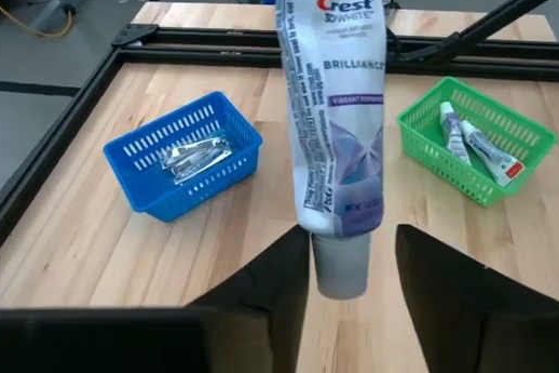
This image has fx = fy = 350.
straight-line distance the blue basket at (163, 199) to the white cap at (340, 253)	313 millimeters.
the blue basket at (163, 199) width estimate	152 millimeters.
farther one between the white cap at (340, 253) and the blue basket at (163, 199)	The blue basket.
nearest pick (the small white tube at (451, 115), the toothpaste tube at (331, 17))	The toothpaste tube.
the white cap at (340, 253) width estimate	15 millimeters.
